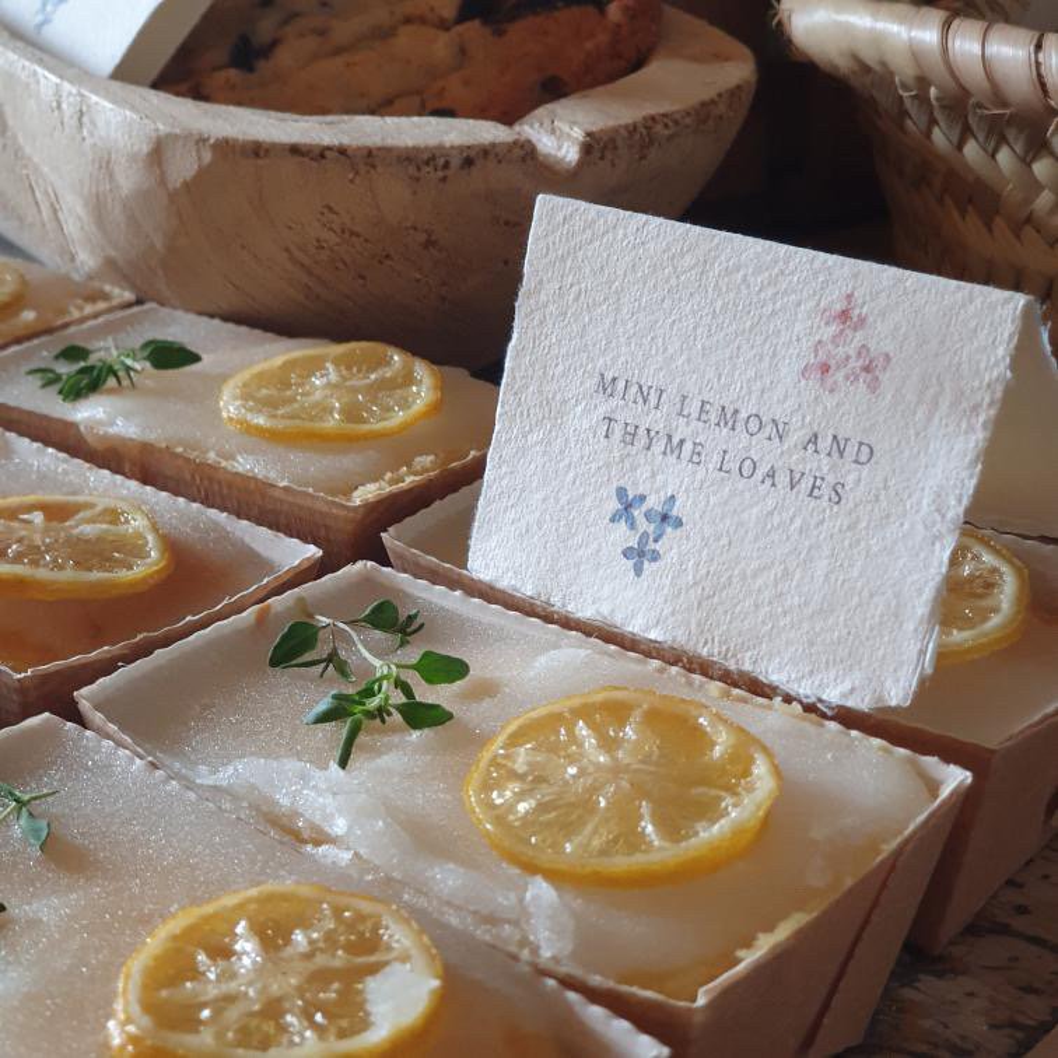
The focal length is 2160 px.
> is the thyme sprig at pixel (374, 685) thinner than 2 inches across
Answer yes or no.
Yes
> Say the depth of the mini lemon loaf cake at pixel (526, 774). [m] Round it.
0.26 meters
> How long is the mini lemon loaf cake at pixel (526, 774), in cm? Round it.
10 centimeters
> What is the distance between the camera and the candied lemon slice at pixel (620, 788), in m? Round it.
0.26 meters
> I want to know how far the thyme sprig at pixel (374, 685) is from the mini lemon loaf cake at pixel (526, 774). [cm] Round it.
3 centimeters
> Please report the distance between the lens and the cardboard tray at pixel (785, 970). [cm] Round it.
24 centimeters
